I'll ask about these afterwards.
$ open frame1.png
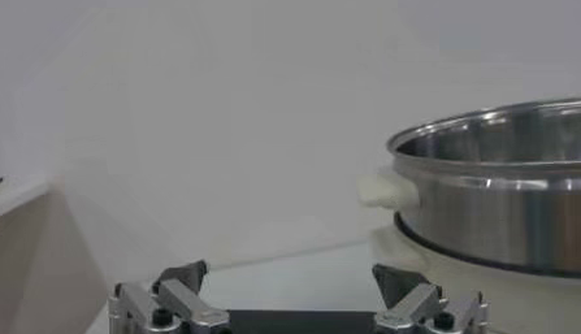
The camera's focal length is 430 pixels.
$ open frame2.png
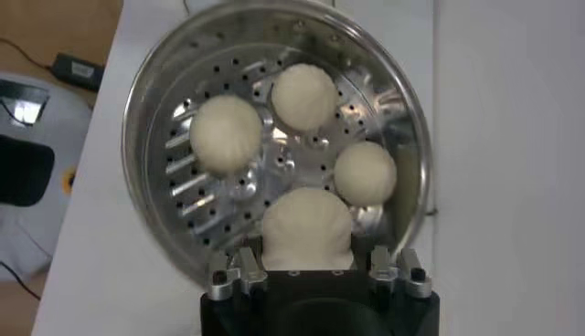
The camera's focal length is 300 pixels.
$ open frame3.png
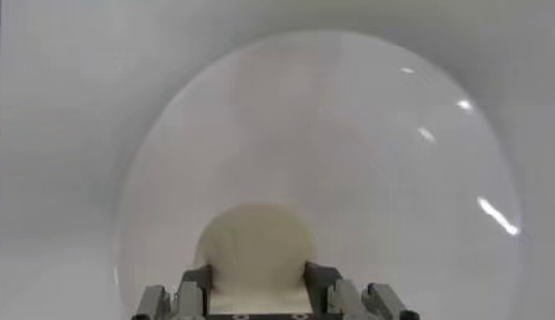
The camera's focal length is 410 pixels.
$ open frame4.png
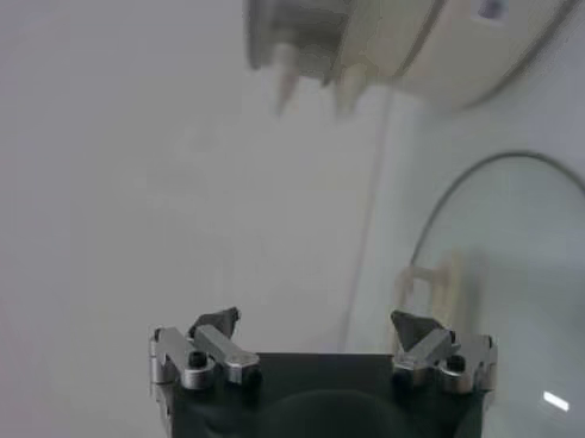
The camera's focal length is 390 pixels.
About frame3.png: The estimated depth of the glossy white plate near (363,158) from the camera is 329 millimetres.
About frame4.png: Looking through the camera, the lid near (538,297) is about 254 millimetres away.
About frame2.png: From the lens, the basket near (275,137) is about 346 millimetres away.
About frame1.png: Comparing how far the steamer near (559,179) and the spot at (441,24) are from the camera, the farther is the spot at (441,24).
